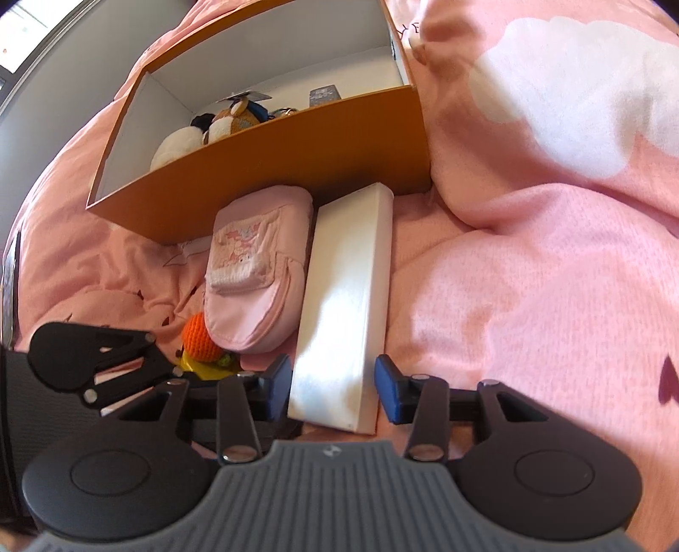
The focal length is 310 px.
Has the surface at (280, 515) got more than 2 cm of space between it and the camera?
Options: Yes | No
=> Yes
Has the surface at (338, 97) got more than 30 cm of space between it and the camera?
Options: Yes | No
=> No
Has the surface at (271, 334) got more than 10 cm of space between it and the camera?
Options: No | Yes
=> Yes
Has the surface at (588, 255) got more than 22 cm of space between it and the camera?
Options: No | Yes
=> No
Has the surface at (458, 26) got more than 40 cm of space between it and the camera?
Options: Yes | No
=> No
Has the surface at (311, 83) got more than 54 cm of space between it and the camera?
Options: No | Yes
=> No
